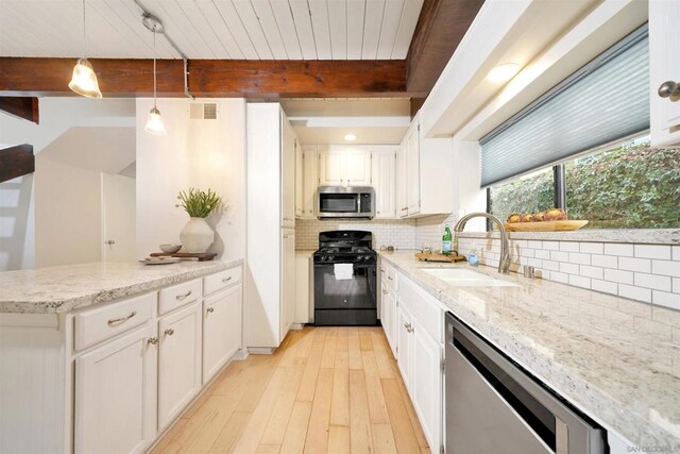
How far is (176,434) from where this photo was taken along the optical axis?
4.74 feet

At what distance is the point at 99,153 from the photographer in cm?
348

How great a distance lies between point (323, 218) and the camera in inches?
137

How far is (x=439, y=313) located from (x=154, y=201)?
250 cm

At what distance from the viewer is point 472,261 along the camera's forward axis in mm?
1822

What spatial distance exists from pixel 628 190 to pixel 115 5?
122 inches

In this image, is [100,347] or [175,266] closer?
[100,347]

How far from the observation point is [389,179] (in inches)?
133

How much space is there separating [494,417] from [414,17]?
2273 millimetres

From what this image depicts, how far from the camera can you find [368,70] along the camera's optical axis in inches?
90.1

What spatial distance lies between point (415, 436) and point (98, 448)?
145 centimetres

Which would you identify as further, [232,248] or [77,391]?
[232,248]

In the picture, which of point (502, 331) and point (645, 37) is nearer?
point (502, 331)

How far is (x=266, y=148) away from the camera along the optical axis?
7.77 ft

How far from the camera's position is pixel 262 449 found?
4.41 ft

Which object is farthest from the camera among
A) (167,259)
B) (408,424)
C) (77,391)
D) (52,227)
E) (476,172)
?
(52,227)

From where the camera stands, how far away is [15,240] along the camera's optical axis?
3127 mm

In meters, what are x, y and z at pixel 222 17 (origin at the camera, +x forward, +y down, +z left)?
(1.82, -1.48, 0.83)

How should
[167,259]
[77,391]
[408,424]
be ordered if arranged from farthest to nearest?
[167,259], [408,424], [77,391]

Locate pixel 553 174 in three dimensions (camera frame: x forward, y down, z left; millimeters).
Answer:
(1496, -302, -1237)

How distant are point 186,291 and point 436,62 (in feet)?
7.46

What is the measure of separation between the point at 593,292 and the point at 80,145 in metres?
4.97

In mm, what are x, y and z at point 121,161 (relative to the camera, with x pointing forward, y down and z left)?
(3791, -969, 3212)
